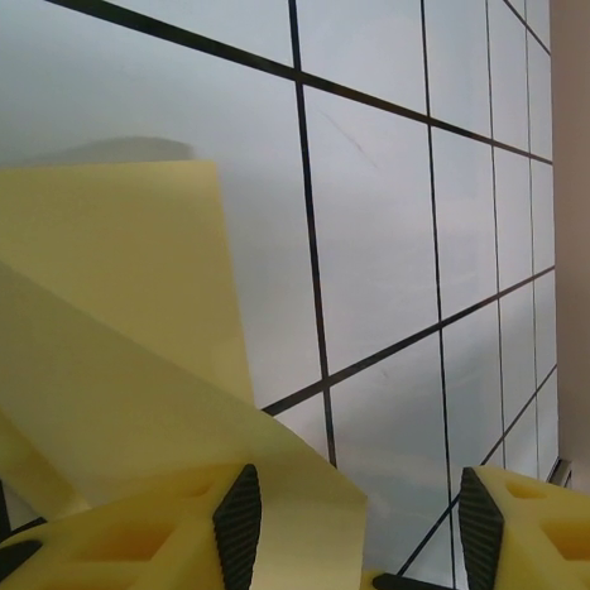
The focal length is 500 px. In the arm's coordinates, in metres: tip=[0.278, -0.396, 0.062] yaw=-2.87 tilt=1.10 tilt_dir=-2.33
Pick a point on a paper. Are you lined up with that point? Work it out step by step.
Paper: at (102, 316)
Spot straight below the gripper: (251, 465)
Offset right in the image ≈ -0.021 m
Offset up in the image ≈ 0.032 m
Image right, in the arm's axes = (cos(yaw), sin(yaw)) = (cos(-2.87), sin(-2.87)) = (-0.963, -0.268)
Image up, in the arm's axes = (-sin(yaw), cos(yaw)) = (0.268, -0.963)
Move = offset right · image right + offset up · image up = -0.021 · (-0.963, -0.268) + 0.032 · (0.268, -0.963) = (0.029, -0.025) m
Goal = tip + move = (0.278, -0.396) + (0.029, -0.025) = (0.307, -0.421) m
Length of the move = √(0.029² + (-0.025)²) = 0.038 m
Lined up (within 0.02 m)? 0.038 ≥ 0.02, so no
